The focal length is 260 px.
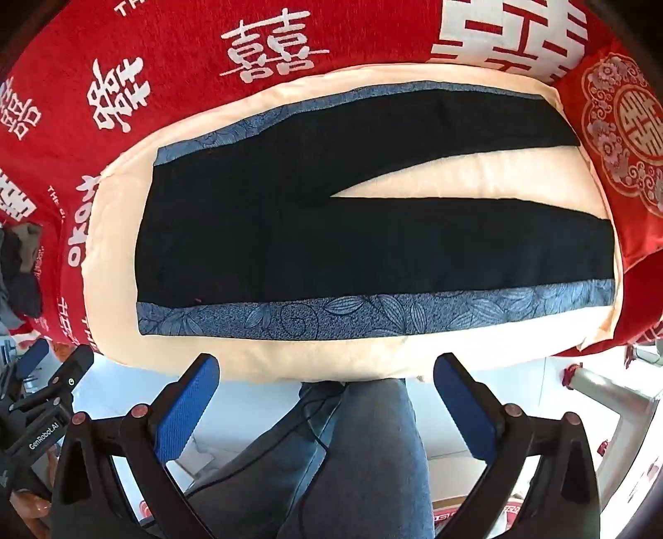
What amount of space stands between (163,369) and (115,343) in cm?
18.6

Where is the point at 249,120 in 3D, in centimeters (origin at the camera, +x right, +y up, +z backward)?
(-14.1, 30.2, -37.9)

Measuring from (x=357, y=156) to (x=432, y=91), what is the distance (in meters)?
0.21

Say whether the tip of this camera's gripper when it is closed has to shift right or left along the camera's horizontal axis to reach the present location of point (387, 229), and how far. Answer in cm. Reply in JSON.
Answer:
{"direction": "right", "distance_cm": 7.7}

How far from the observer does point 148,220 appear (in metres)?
0.40

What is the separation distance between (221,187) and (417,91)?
0.39 m

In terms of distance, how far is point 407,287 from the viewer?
0.31m

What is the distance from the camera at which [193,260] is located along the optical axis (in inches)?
14.45

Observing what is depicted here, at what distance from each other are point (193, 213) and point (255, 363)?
0.900 ft

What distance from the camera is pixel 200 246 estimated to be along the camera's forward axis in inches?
14.63

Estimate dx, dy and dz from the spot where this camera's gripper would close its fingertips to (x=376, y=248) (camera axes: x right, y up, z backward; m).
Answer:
(0.062, 0.086, -0.192)

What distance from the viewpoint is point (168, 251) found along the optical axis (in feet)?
1.23

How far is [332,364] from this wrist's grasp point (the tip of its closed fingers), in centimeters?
22.3

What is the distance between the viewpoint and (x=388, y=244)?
31.9cm

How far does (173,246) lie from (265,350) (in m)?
0.24

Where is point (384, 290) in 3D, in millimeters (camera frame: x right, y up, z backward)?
(73, -6, -316)

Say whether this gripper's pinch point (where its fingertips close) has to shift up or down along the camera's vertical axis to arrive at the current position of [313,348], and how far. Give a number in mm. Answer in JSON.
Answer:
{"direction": "down", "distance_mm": 49}

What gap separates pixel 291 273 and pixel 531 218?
367 millimetres

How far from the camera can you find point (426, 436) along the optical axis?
80.9 centimetres

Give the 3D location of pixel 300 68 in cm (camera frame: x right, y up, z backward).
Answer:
(-4.6, 38.1, -32.4)

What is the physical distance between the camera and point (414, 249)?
31.1 cm

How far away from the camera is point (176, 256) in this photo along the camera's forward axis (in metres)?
0.37
